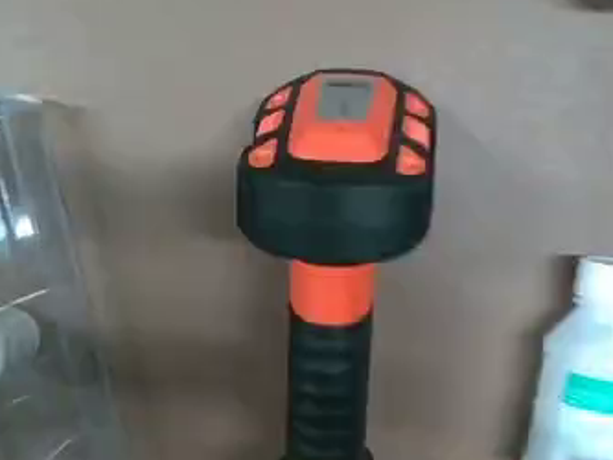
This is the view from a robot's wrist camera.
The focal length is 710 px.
* **viewer distance to the spot at (x=334, y=48):** 0.315 m
* **the barcode scanner at (x=332, y=311) depth value:** 0.250 m
* **3D distance between the spot at (x=116, y=166) and the spot at (x=275, y=80):** 0.083 m
* **the spot at (x=275, y=80) depth from viewpoint:** 0.320 m
* **Distance (the barcode scanner at (x=332, y=311), the spot at (x=531, y=26)):** 0.153 m
* **distance from camera to the spot at (x=531, y=394):** 0.325 m
